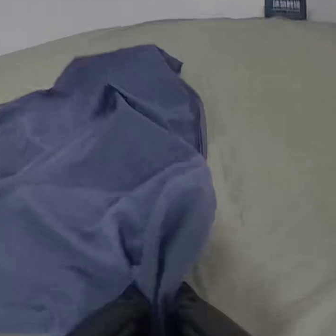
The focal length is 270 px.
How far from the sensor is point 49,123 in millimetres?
292

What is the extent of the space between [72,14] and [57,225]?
3.022 feet

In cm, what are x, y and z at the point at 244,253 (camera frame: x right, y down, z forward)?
(5.4, 6.1, 17.8)

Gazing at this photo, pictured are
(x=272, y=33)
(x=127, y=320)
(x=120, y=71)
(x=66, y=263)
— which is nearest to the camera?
(x=127, y=320)

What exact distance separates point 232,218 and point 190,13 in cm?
89.6

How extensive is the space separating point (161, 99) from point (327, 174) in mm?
193

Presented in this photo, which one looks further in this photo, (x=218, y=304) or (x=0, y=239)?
(x=0, y=239)

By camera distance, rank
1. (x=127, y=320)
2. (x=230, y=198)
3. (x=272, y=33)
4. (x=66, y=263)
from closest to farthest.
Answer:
1. (x=127, y=320)
2. (x=66, y=263)
3. (x=230, y=198)
4. (x=272, y=33)

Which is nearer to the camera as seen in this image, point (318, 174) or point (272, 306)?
point (272, 306)

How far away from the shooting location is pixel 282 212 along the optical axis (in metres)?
0.200

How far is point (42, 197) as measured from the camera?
0.210 metres

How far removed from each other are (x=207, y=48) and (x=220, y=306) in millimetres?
504

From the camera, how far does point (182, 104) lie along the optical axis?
0.961 feet

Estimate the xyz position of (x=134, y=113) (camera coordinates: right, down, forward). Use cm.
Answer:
(-3.4, -5.6, 26.9)

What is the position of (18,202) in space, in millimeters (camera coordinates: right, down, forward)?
(-129, 30, 206)

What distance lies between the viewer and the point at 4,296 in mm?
153

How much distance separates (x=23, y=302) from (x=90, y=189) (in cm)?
10.6

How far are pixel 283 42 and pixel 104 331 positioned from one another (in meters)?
0.643

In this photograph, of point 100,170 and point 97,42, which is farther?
point 97,42

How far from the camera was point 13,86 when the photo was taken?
48.3 centimetres

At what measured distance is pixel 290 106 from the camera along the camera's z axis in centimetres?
31.6

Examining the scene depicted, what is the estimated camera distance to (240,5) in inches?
33.44

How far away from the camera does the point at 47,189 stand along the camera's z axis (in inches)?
8.58
